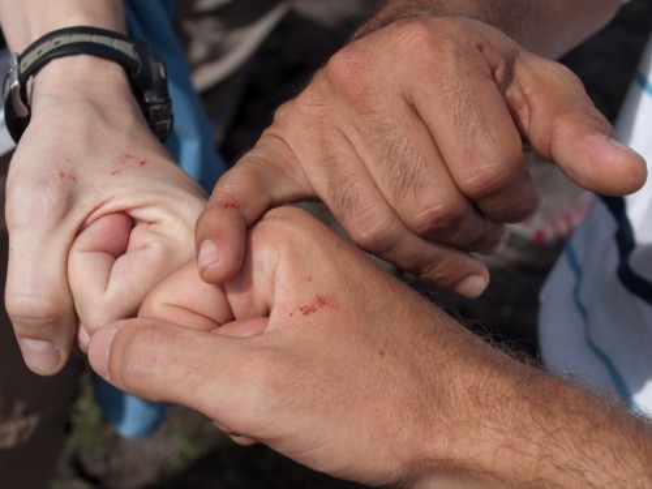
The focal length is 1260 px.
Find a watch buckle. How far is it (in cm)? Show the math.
Location: (16, 90)
Opposite edges: (12, 55), (21, 118)
Apparent size = √((21 - 12)² + (118 - 55)²) = 64 px
Physical size ≈ 2.2 cm
Depth = focal length × physical size / apparent size = 1260 × 2.2 / 64 = 43.3 cm
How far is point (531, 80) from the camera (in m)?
0.397
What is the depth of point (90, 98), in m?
0.428
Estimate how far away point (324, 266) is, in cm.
37.8
